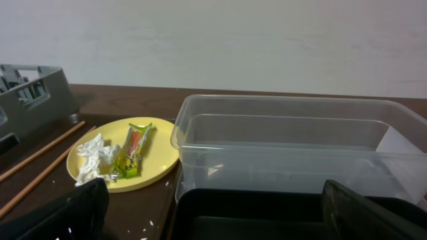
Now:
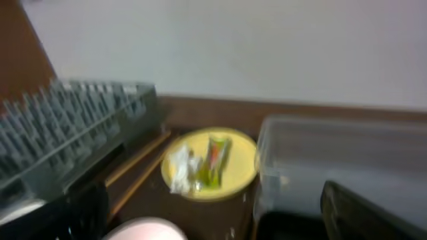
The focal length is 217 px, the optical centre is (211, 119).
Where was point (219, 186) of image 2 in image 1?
[138, 174]
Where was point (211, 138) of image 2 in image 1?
[131, 123]
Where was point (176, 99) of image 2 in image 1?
[95, 88]
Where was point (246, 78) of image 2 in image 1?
[173, 66]
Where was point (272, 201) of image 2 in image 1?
[195, 180]
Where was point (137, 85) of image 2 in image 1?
[39, 67]
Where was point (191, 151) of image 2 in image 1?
[107, 140]
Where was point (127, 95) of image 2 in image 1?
[23, 78]
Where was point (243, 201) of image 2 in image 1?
[166, 187]
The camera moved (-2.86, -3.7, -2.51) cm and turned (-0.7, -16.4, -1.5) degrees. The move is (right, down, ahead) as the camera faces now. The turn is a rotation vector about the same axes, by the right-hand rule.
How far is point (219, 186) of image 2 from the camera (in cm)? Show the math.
In image 1: (138, 174)
Lens distortion: small
Without the rotation = (138, 174) rotated by (0.7, 16.4, 1.5) degrees = (202, 167)
Disparity in y = 167 - 186 = -19 px
Pixels from centre = 167 - 119 = 48 px
Depth = (focal length * move down - pixels from centre * move ahead) / disparity = (217 * (-3.7) - 48 * (-2.51)) / (-19) = (-802.9 - (-120.48)) / (-19) = -682.42 / (-19) = 35.9 cm
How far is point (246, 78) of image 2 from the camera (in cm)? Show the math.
In image 1: (173, 66)
Lens distortion: small
Without the rotation = (173, 66) rotated by (0.7, 16.4, 1.5) degrees = (237, 63)
Disparity in y = 63 - 78 = -15 px
Pixels from centre = 63 - 119 = -56 px
Depth = (focal length * move down - pixels from centre * move ahead) / disparity = (217 * (-3.7) - (-56) * (-2.51)) / (-15) = (-802.9 - 140.56) / (-15) = -943.46 / (-15) = 62.9 cm
